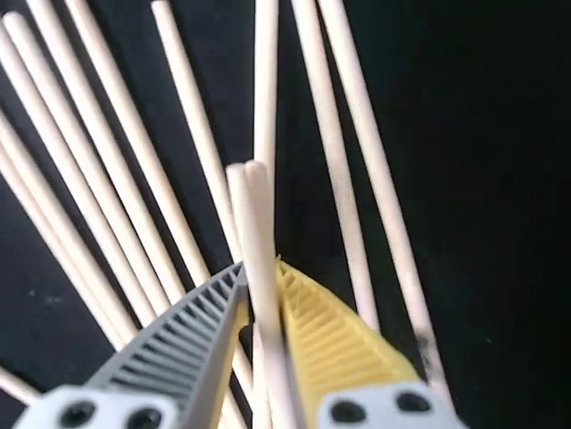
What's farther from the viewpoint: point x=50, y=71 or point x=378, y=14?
Point x=50, y=71.

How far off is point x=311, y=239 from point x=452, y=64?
63 mm.

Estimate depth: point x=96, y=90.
127 mm.

